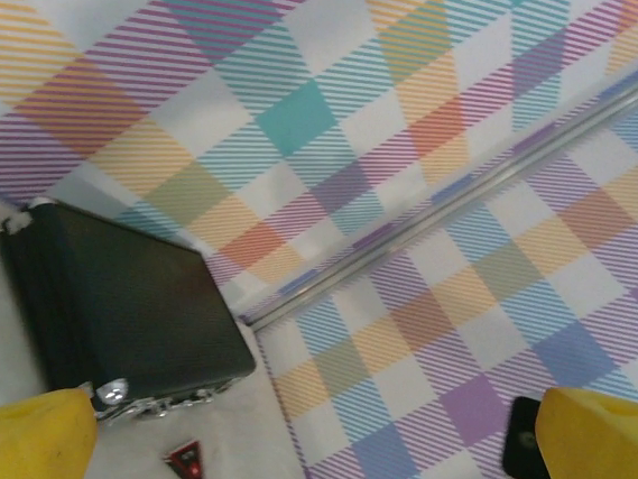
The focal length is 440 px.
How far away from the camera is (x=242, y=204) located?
0.65m

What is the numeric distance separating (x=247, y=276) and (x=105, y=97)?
1.389ft

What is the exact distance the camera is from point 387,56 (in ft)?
1.80

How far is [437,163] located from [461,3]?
283 mm

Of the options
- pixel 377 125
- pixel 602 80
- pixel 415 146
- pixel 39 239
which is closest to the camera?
pixel 39 239

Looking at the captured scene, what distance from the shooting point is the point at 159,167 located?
533 mm

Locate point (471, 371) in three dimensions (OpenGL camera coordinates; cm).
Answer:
(26.0, -22.6, -74.9)

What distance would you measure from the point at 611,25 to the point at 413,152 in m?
0.35

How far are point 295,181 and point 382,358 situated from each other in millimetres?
377

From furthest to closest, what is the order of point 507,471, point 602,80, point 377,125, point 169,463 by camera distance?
point 602,80 > point 377,125 > point 169,463 > point 507,471

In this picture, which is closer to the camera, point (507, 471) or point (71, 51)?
point (507, 471)

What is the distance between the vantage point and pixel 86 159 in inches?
18.96

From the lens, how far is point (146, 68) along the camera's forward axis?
43.7 centimetres

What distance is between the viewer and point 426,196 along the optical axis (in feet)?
2.75

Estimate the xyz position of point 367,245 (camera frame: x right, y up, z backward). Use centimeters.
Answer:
(9.6, -1.1, -87.9)

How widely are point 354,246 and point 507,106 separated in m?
0.36

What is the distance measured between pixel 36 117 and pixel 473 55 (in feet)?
1.77

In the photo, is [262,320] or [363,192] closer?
[363,192]

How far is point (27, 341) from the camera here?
374 millimetres

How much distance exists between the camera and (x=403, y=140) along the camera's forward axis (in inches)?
27.05

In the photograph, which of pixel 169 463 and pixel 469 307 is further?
pixel 469 307

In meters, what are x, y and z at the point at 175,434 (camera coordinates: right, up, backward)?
(-0.160, -0.218, -0.482)

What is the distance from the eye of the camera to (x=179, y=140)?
51.8 centimetres
